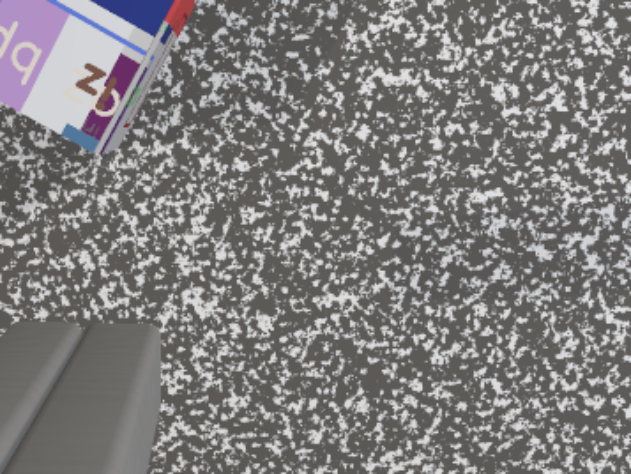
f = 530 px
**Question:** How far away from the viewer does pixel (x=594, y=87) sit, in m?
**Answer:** Pixel (x=594, y=87) sits about 0.137 metres away.

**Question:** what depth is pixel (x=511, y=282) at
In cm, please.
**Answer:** Approximately 14.4 centimetres.

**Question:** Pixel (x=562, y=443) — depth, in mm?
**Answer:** I'd estimate 156 millimetres.

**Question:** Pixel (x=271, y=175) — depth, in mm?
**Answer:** About 128 millimetres.

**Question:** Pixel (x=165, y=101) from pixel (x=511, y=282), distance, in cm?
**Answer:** About 9.5 centimetres.

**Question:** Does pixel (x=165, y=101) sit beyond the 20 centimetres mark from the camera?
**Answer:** no

